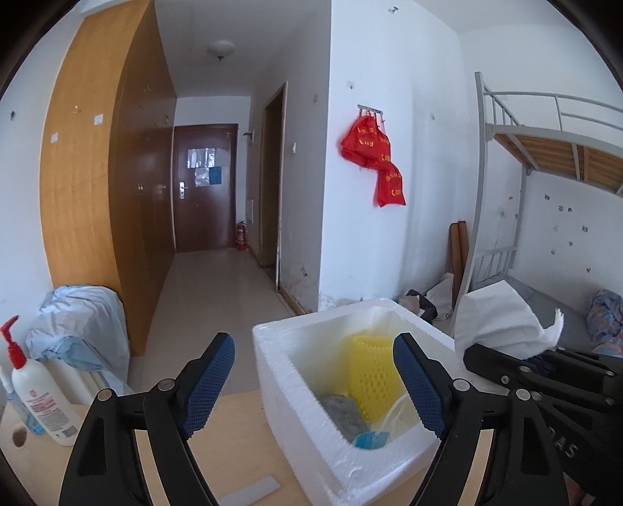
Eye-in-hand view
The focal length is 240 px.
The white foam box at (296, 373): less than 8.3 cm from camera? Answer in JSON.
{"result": false}
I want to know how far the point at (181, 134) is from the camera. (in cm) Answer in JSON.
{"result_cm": 278.6}
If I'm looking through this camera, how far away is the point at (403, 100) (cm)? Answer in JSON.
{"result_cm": 132.4}
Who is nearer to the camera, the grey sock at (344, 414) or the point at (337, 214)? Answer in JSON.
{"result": "grey sock at (344, 414)"}
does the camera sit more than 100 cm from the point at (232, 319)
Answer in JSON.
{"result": true}
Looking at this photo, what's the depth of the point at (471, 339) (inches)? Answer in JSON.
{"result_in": 4.6}
